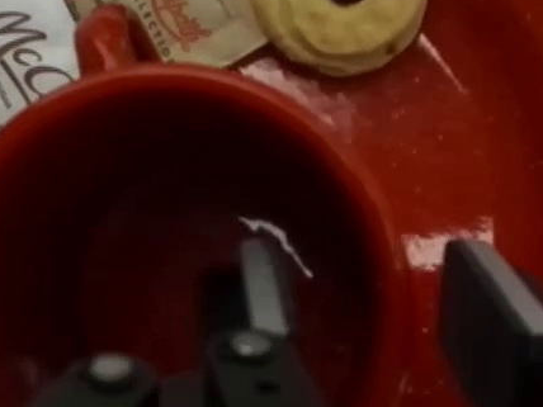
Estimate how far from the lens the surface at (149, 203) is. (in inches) 8.9 in
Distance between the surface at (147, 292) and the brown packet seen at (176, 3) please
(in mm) 82 mm
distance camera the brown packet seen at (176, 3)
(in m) 0.257 m
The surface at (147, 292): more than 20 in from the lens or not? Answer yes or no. No
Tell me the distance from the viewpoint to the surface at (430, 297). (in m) 0.245 m
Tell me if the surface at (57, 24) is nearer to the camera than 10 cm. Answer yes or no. No
